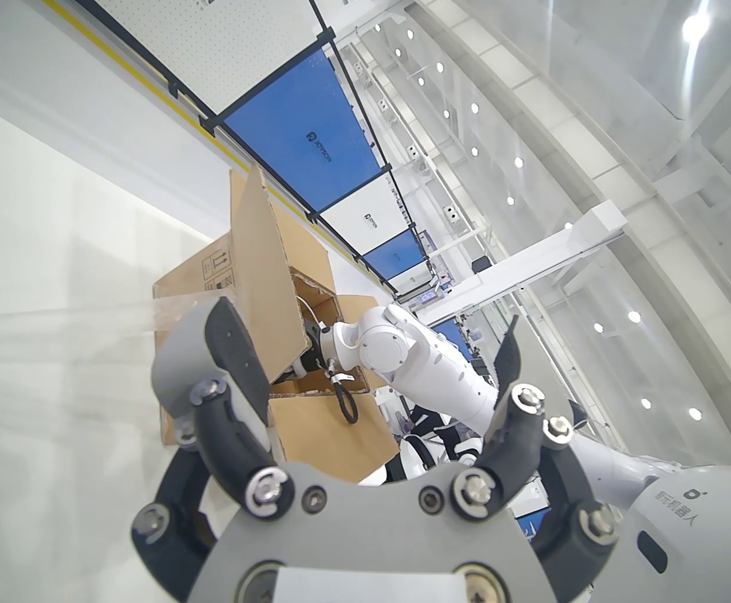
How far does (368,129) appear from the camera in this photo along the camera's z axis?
2.66m

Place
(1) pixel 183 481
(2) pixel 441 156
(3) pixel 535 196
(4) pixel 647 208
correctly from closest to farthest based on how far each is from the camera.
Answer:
(1) pixel 183 481, (4) pixel 647 208, (3) pixel 535 196, (2) pixel 441 156

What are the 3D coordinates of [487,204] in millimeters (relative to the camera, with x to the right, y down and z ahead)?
(2967, -2380, 6682)

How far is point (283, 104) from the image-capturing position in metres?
2.20

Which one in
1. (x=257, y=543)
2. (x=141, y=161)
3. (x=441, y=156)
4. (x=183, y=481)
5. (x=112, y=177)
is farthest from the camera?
(x=441, y=156)

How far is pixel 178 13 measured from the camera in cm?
152.0

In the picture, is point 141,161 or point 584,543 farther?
point 141,161

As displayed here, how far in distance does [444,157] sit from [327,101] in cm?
565.4

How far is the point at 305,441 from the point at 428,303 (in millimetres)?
6309

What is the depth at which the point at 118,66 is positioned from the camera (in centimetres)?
149.3

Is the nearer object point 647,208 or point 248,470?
point 248,470

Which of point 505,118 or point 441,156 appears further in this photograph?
point 441,156

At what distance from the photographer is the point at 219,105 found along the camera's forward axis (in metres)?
2.06

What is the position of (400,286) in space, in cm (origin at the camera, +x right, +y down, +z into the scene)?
(74.3, -30.7, 588.0)

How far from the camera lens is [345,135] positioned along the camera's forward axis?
2624 mm

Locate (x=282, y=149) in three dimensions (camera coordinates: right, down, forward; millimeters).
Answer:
(-761, -1395, 2539)

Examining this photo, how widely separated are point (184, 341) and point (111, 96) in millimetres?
2088

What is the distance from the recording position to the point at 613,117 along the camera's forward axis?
161.10 inches

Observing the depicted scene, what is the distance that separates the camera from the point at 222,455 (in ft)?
0.23

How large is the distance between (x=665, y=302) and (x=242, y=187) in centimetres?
663.5

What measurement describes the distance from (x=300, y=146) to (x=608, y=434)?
26.373 ft

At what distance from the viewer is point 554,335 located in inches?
257.87

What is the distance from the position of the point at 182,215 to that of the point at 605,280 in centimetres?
703.0
